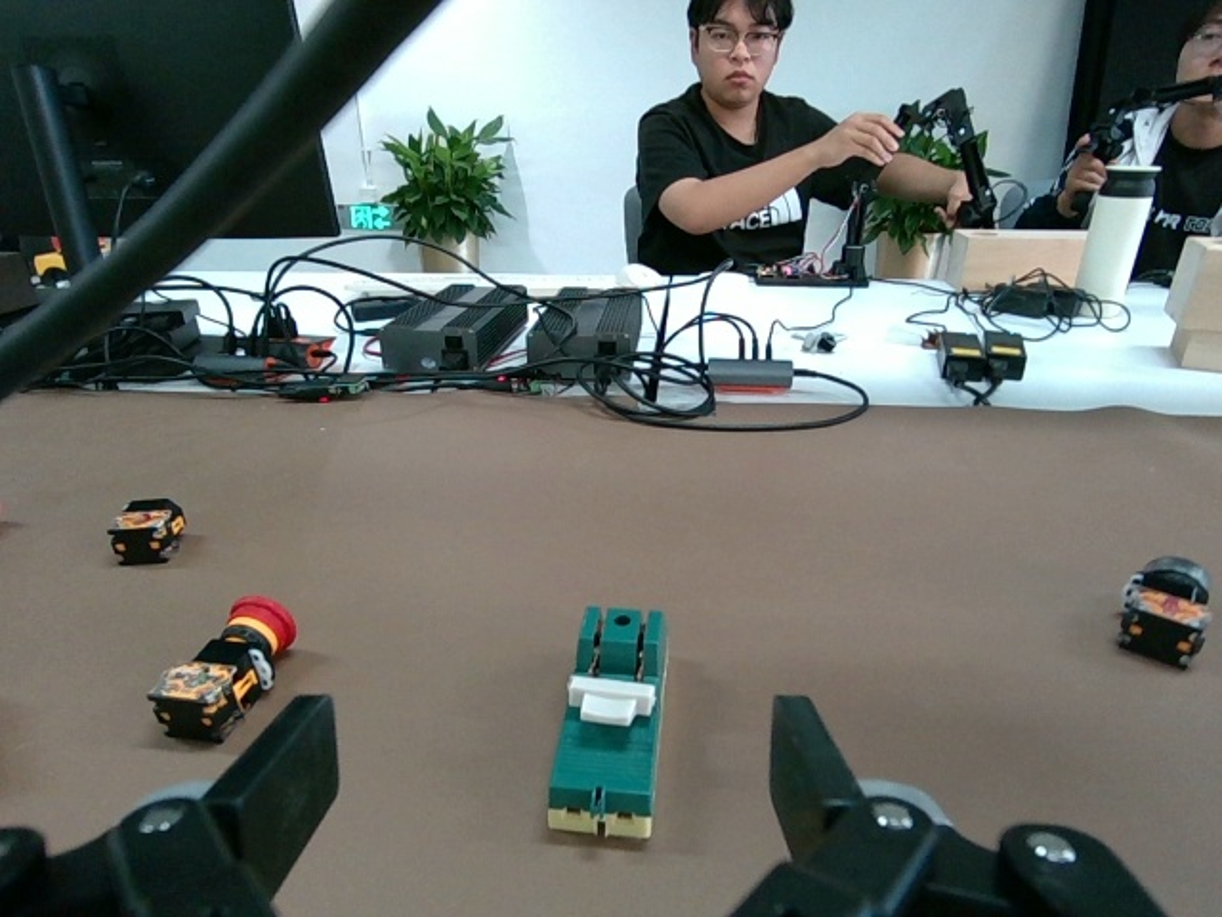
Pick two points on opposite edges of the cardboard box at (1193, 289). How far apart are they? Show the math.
Actual span ≈ 11.2 cm
Edge pixels: (1193, 237), (1193, 329)
Span in pixels = 329 - 237 = 92 px
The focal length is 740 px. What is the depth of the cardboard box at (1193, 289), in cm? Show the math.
Depth = focal length × actual span / span in pixels = 740 × 11.2 / 92 = 90.1 cm
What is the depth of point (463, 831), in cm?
31.9
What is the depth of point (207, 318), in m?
1.04
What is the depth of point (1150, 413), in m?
0.74
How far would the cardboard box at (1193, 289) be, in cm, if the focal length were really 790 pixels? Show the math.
Depth = focal length × actual span / span in pixels = 790 × 11.2 / 92 = 96.2 cm
